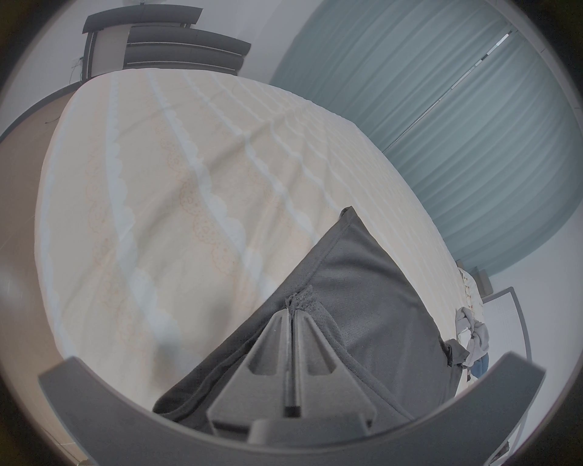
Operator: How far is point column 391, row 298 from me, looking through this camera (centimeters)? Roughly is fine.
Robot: Roughly 18 centimeters from the viewpoint.
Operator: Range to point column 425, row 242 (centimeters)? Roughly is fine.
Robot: It's about 45 centimeters away.
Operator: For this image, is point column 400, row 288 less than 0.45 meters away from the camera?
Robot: yes
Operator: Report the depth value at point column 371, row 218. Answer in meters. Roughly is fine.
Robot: Close to 0.28 meters.
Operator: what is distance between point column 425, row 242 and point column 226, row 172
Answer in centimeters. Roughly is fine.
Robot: The distance is about 63 centimeters.
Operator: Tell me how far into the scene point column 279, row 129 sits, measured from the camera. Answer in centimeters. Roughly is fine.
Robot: I'd estimate 26 centimeters.
